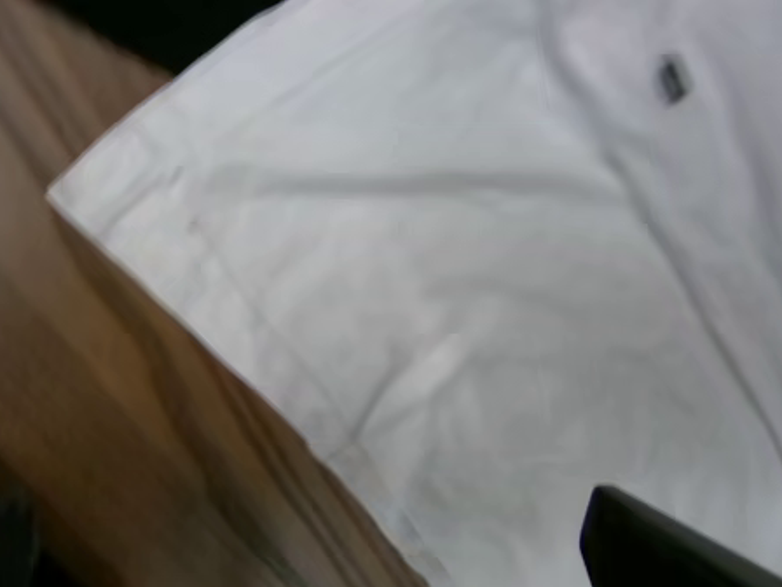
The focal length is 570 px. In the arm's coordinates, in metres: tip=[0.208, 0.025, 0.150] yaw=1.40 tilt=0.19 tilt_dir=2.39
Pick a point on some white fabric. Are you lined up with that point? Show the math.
White fabric: pixel (519, 268)
Where the gripper would land: (273, 279)
Error right in the picture ≈ 0.113 m
Error up in the picture ≈ 0.005 m
Picture right, in the arm's axes = (cos(yaw), sin(yaw)) = (cos(1.40), sin(1.40)) = (0.170, 0.985)
Picture up, in the arm's axes = (-sin(yaw), cos(yaw)) = (-0.985, 0.170)
Move = error right * picture right + error up * picture up = 0.113 * (0.170, 0.985) + 0.005 * (-0.985, 0.170) = (0.014, 0.112) m
Goal = tip + move = (0.208, 0.025) + (0.014, 0.112) = (0.222, 0.137) m
Length of the move = sqrt(0.014^2 + 0.112^2) = 0.113 m
Lined up (within 0.02 m)? 0.113 >= 0.02, so no
